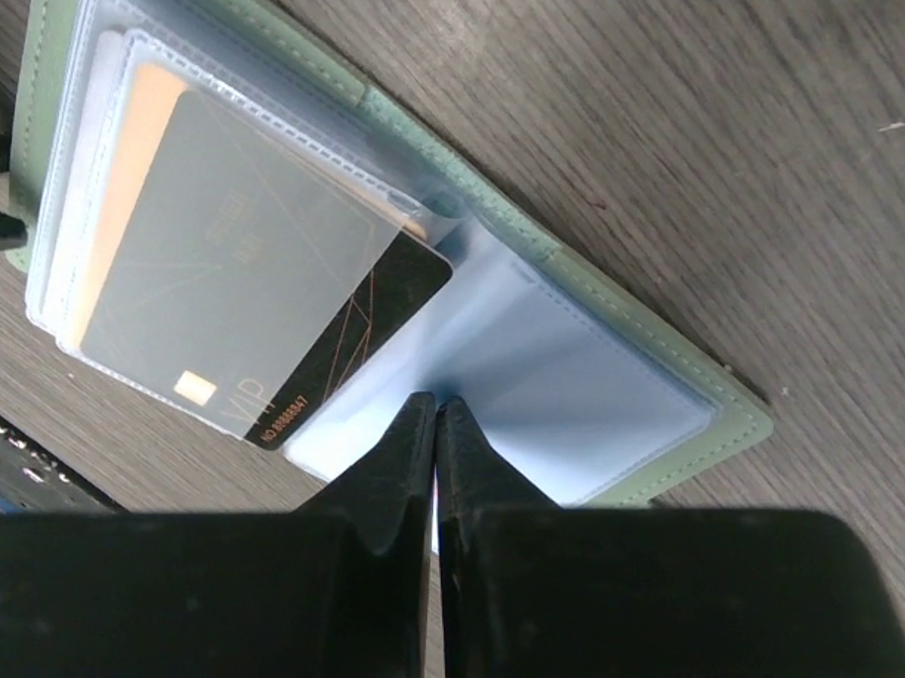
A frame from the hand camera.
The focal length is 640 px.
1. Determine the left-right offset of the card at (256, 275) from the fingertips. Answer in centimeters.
3.4 centimeters left
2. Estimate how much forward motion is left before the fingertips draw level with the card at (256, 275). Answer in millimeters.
7 millimeters
